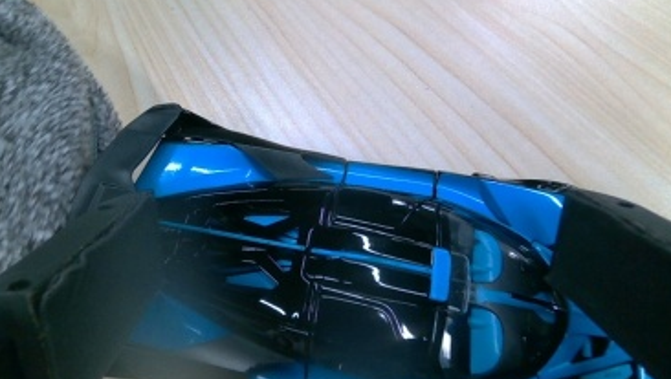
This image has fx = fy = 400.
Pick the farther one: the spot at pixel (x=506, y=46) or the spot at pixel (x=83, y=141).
The spot at pixel (x=506, y=46)
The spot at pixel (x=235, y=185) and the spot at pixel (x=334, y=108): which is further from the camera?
The spot at pixel (x=334, y=108)
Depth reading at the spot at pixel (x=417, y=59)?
0.16 meters
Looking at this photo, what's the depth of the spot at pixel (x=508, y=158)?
0.14 meters
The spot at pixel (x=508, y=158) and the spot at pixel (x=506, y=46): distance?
0.05 meters
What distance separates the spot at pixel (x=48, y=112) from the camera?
0.11 meters
